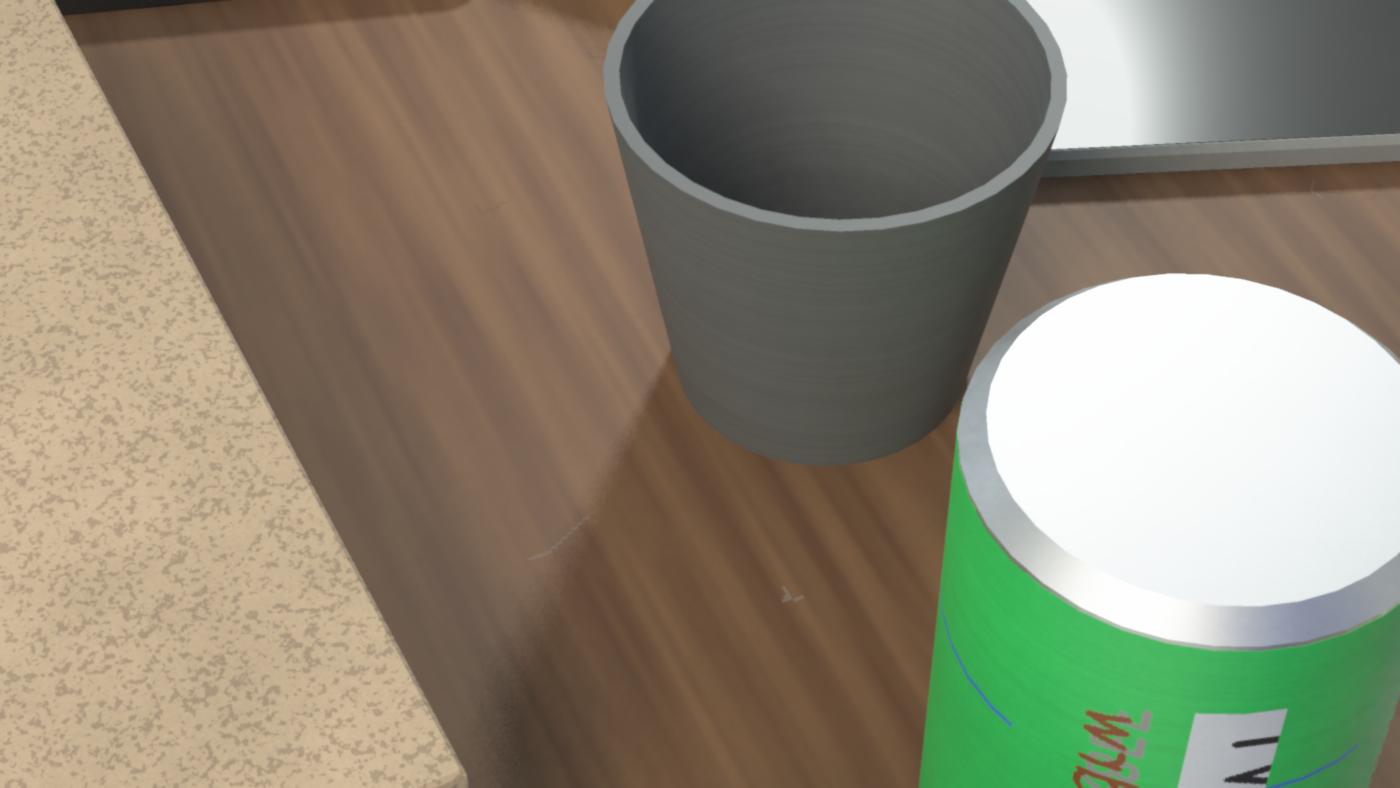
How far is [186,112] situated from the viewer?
1.950 ft

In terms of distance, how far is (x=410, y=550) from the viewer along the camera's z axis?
0.50 metres

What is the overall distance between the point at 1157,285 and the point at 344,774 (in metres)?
0.15

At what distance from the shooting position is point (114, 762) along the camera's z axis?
1.331 ft

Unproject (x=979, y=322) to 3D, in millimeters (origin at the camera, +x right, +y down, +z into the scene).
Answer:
(55, -14, 504)

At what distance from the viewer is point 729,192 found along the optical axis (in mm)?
539

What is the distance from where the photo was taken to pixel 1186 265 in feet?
1.83

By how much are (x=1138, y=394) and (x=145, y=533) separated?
6.75 inches

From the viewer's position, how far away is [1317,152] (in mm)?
576

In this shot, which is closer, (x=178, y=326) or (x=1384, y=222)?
(x=178, y=326)

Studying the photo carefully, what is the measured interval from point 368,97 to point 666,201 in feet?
0.50

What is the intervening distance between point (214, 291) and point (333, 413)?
4.6 cm

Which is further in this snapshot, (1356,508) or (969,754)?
(969,754)

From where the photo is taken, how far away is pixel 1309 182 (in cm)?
57.7

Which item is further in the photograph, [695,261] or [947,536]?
[695,261]

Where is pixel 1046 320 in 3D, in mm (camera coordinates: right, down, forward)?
(53, -11, 393)

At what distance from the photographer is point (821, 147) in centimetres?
54.0
